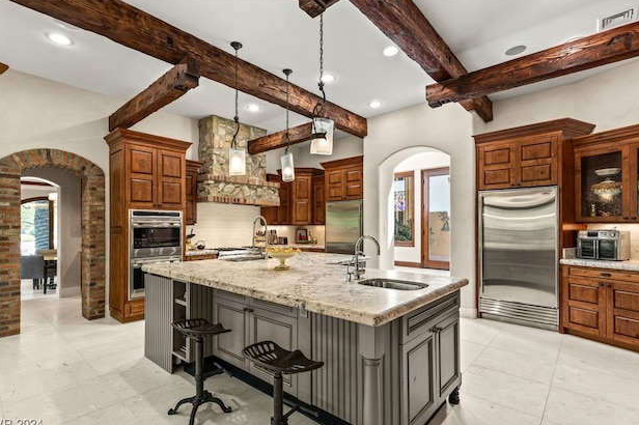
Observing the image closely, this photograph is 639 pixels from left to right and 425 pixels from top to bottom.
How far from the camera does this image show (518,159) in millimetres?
4481

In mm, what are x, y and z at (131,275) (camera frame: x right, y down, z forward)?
(-2701, 901, 4597)

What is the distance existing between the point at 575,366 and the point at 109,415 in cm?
413

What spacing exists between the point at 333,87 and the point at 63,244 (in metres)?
6.09

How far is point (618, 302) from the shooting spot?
143 inches

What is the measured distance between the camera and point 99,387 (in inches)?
108

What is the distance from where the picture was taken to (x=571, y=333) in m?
4.09

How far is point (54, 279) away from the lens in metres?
8.23

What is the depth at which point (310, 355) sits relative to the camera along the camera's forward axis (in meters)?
2.21

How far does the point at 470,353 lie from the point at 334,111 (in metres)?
3.92

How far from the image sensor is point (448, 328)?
2431mm

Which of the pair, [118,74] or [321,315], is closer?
[321,315]

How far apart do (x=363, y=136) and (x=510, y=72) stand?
2850 mm

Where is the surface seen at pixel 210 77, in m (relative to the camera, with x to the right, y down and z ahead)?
(-1.21, -1.49, 3.57)

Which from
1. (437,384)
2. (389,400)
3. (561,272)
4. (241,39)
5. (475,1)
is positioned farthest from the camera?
(561,272)

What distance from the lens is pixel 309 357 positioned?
2214mm

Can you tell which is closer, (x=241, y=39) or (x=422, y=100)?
(x=241, y=39)

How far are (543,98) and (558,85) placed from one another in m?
0.23

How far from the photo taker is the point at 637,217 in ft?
12.4

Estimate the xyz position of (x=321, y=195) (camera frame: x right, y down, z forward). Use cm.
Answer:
(3, -40, 756)

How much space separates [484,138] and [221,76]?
3726mm

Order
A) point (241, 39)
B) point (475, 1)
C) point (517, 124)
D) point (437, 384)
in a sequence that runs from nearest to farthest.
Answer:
point (437, 384) < point (475, 1) < point (241, 39) < point (517, 124)

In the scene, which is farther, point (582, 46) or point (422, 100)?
point (422, 100)
